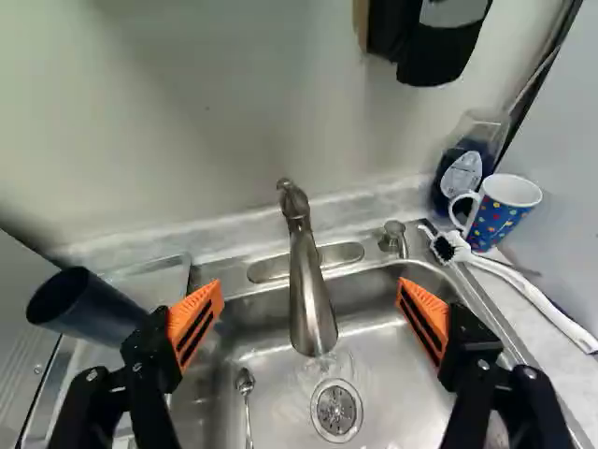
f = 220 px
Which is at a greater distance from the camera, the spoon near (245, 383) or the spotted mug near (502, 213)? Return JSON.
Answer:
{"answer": "spoon"}
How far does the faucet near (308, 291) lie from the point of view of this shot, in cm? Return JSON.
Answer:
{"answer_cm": 23.2}
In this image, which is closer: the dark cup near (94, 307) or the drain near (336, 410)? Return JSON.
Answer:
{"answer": "dark cup"}
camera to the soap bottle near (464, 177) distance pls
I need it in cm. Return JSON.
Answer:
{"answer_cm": 43.3}
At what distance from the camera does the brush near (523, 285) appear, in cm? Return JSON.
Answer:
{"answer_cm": 39.7}
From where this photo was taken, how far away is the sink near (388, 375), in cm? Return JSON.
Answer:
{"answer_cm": 52.2}
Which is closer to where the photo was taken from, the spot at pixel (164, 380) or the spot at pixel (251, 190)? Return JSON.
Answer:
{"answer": "spot at pixel (164, 380)"}
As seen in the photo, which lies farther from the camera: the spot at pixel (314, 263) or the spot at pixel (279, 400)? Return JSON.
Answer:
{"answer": "spot at pixel (279, 400)"}
